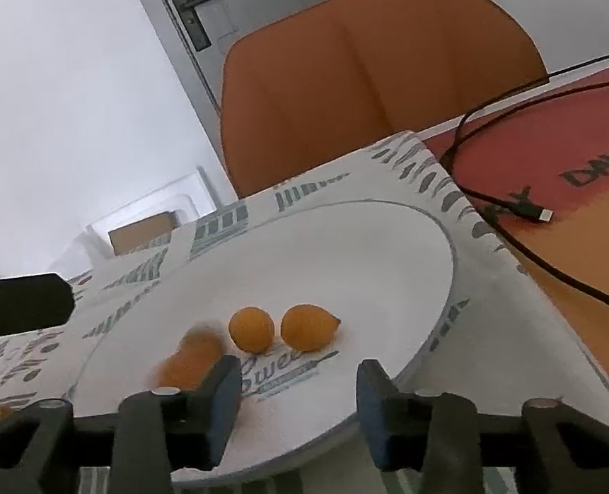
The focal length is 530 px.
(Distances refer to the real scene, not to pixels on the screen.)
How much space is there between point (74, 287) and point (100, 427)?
19.39 inches

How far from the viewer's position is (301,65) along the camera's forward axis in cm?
72.8

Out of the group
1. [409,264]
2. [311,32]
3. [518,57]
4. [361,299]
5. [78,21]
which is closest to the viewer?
[409,264]

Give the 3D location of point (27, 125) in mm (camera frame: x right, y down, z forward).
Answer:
(-947, -415, 1597)

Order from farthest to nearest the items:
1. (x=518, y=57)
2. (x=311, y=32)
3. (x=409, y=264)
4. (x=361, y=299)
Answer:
(x=311, y=32) > (x=518, y=57) > (x=361, y=299) > (x=409, y=264)

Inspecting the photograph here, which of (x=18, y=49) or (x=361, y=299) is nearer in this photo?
(x=361, y=299)

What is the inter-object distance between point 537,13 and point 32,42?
59.29 inches

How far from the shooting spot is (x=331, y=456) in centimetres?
20.0

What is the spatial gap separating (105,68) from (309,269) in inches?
60.00

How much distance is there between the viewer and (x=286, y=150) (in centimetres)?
70.8

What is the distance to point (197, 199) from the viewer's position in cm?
172.9

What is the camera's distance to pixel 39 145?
1.630 m

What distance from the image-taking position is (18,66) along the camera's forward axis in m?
1.514

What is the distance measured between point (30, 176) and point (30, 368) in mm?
1531

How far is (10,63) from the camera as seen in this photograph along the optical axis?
59.31 inches

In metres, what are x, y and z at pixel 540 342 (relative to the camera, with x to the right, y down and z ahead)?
(0.092, 0.037, 0.190)

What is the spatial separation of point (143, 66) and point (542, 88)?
1.376 m

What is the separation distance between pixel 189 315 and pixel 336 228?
10.2cm

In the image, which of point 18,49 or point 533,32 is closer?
point 533,32

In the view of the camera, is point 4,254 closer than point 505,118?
No

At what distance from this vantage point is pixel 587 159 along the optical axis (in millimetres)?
328

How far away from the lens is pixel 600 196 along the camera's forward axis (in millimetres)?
283

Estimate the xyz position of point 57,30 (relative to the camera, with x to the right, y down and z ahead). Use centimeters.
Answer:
(-80.4, -70.6, 148.7)
